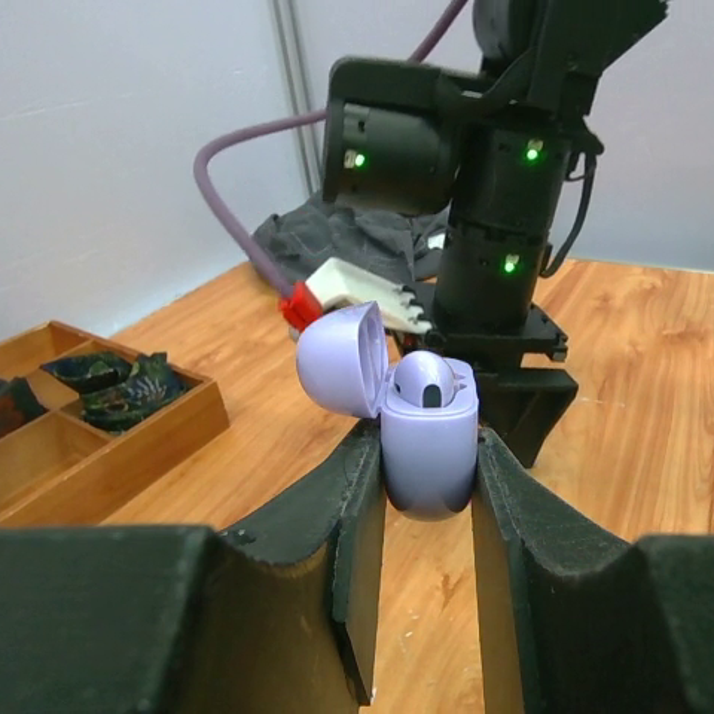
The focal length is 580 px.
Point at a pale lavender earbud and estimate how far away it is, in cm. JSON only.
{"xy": [426, 383], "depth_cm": 11.6}
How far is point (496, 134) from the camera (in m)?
0.28
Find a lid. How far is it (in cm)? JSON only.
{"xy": [342, 348], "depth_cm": 11.3}
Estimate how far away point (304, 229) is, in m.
0.74
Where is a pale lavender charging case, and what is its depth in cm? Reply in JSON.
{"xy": [429, 442], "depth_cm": 11.1}
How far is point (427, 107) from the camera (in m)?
0.27
